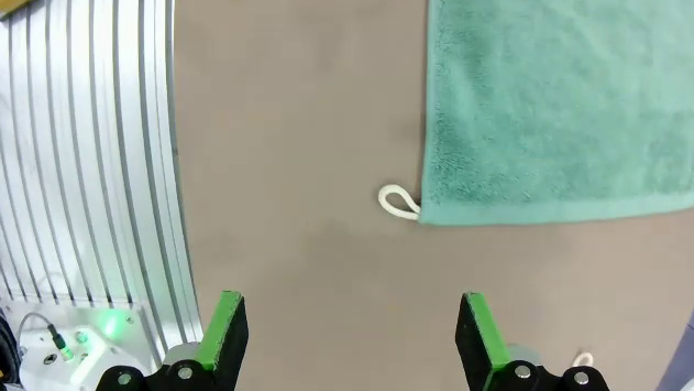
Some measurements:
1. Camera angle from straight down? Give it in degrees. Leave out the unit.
19
